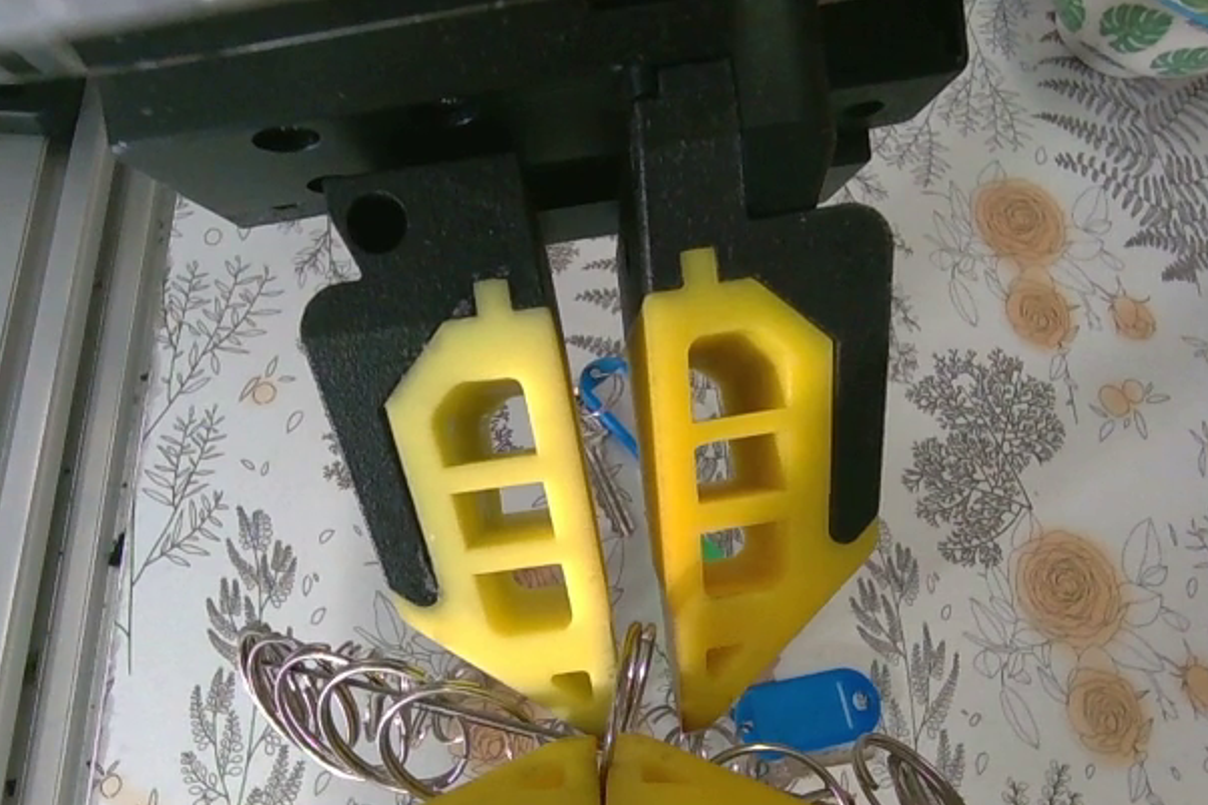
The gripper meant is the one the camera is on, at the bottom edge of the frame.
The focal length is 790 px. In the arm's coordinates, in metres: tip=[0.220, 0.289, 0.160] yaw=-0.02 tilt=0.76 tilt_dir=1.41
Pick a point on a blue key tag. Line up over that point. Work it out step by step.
Blue key tag: pixel (805, 709)
Going straight down, the gripper lands at: (527, 748)
Gap right in the image ≈ 0.082 m
Gap up in the image ≈ 0.010 m
Image right, in the arm's axes = (cos(yaw), sin(yaw)) = (cos(-0.02), sin(-0.02)) = (1.000, -0.020)
Image up, in the arm's axes = (-sin(yaw), cos(yaw)) = (0.020, 1.000)
Move = gap right × image right + gap up × image up = 0.082 × (1.000, -0.020) + 0.010 × (0.020, 1.000) = (0.082, 0.008) m
Goal = tip + move = (0.220, 0.289) + (0.082, 0.008) = (0.302, 0.297) m
Length of the move = √(0.082² + 0.008²) = 0.082 m
Lined up to begin with (within 0.02 m)? 0.082 ≥ 0.02, so no
